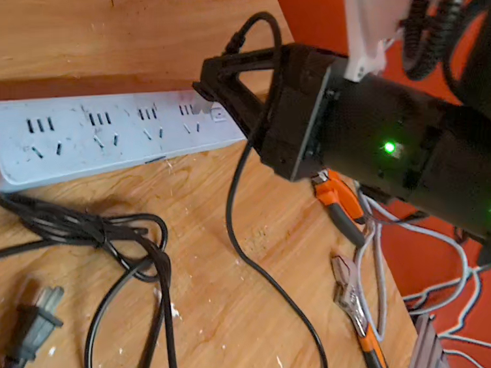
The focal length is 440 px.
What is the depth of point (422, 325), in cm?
67.7
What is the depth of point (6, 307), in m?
0.241
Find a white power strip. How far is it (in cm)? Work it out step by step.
Location: (41, 140)
Opposite edges: (99, 95), (114, 170)
Apparent size = √((114 - 99)² + (170 - 95)²) = 76 px
Physical size ≈ 4.7 cm
Depth = focal length × physical size / apparent size = 440 × 4.7 / 76 = 27.2 cm
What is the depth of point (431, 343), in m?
0.678
